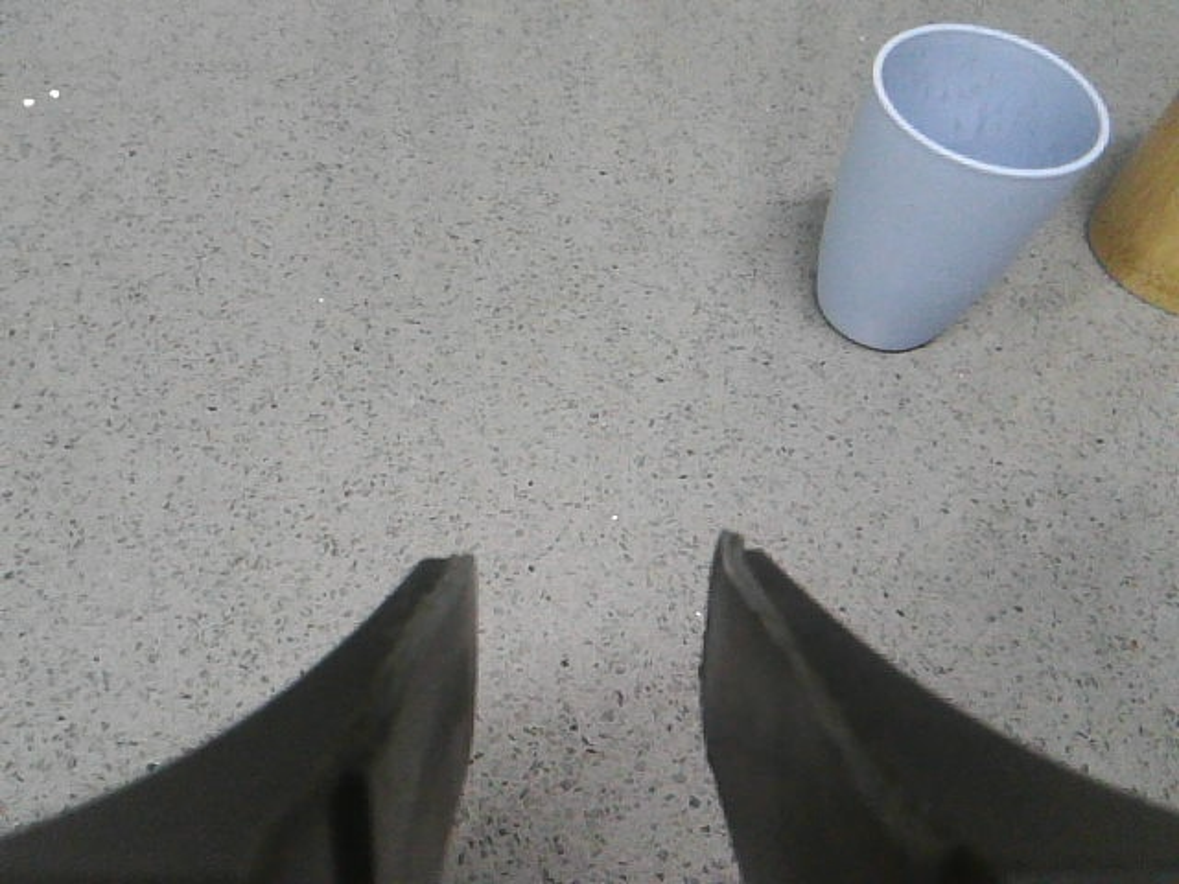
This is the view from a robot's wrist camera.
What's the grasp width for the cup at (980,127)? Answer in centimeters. Approximately 7 centimeters.
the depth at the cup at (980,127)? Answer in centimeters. Approximately 34 centimeters.
